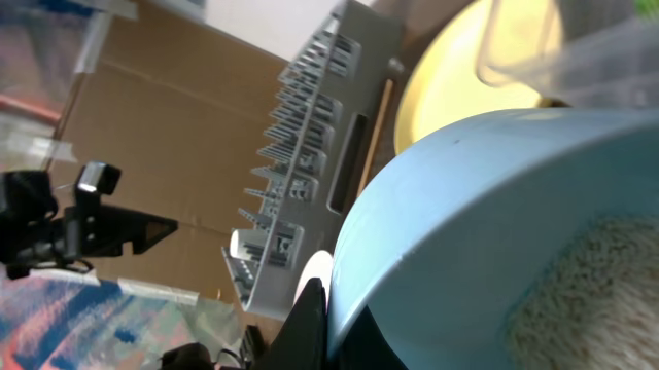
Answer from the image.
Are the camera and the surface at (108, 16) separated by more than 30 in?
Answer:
yep
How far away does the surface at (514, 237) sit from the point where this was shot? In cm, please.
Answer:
13
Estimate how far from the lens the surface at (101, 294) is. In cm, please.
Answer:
94
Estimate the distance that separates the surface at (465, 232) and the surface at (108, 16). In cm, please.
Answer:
116
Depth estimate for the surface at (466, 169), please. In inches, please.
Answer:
3
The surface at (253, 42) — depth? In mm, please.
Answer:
1067
